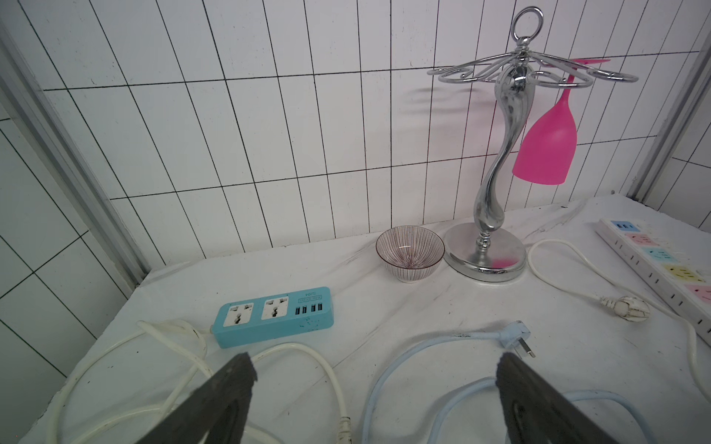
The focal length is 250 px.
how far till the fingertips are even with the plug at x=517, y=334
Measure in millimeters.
approx. 167 mm

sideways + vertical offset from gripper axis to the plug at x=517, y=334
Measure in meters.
right 0.194 m; down 0.180 m

